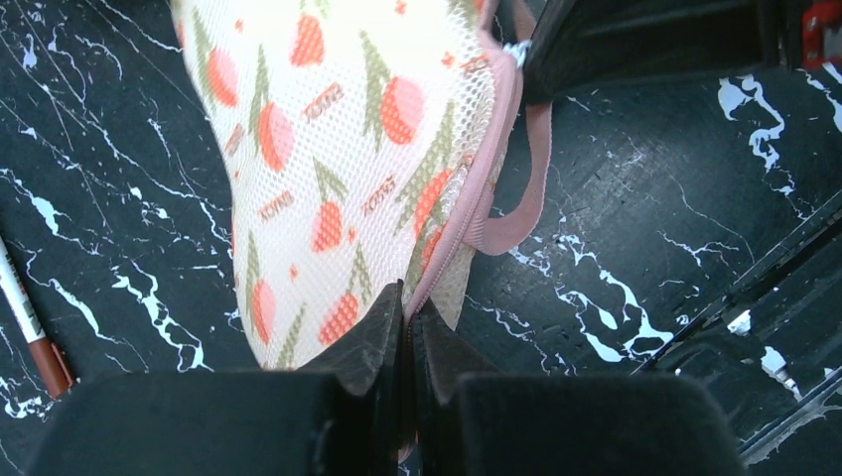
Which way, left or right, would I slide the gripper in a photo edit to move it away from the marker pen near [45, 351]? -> Right.
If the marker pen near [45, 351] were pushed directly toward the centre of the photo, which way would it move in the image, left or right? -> Right.
